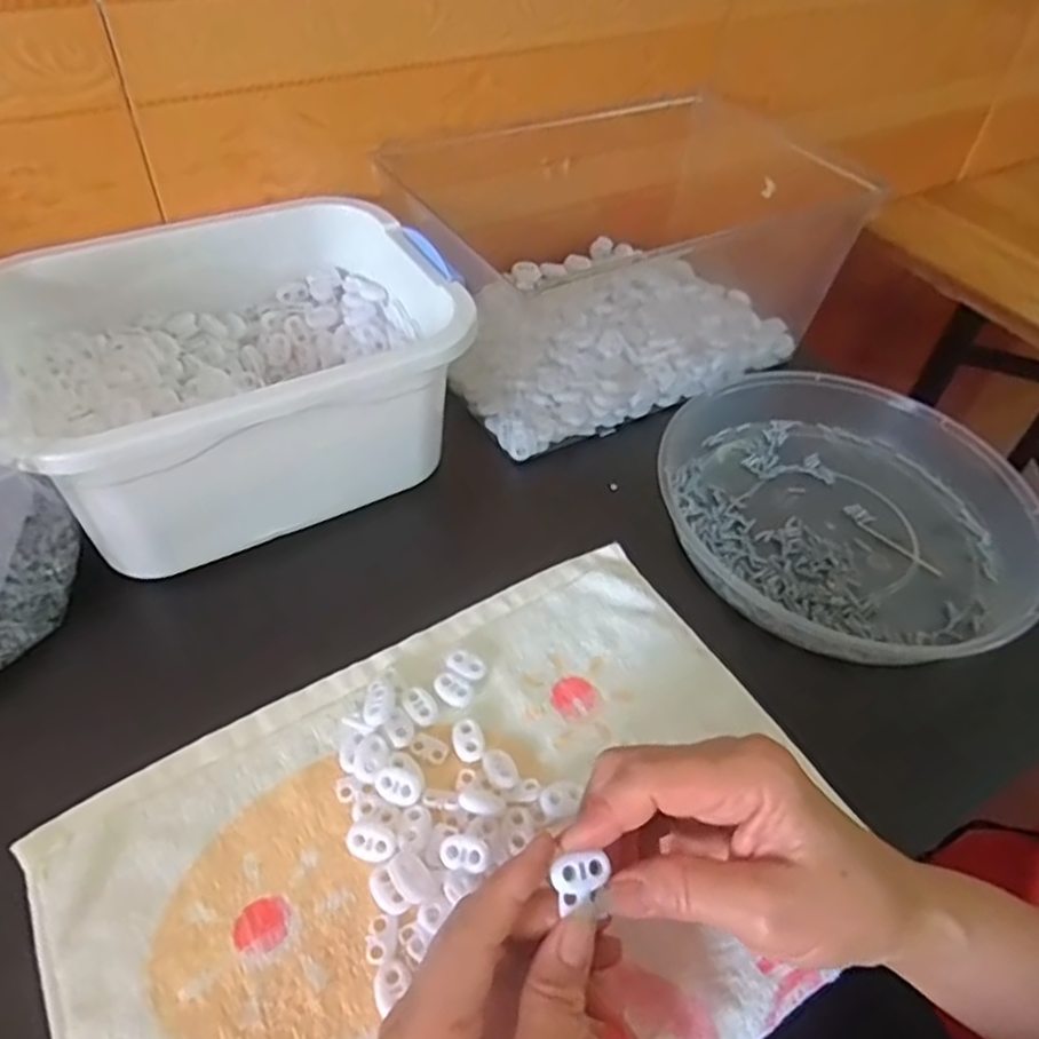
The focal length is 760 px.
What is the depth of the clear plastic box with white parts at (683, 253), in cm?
57.5
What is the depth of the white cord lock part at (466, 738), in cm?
37.5
